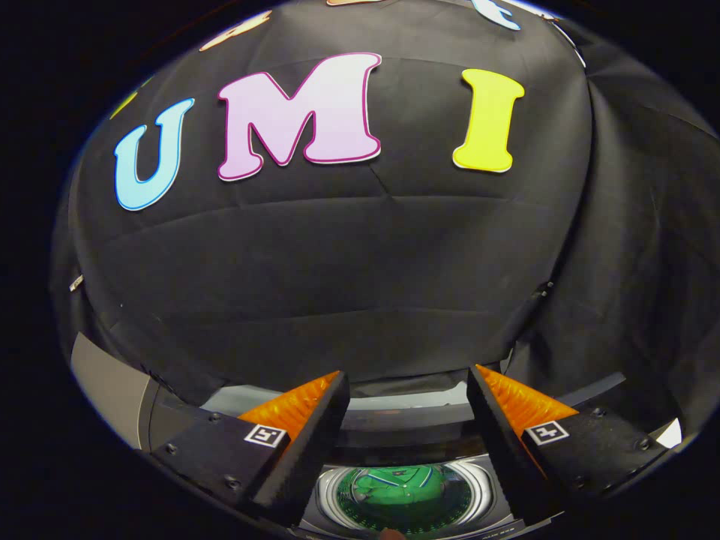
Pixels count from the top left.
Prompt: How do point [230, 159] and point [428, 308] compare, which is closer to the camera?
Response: point [230, 159]

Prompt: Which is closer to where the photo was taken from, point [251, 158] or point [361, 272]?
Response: point [251, 158]

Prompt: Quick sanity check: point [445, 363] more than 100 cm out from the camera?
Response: no

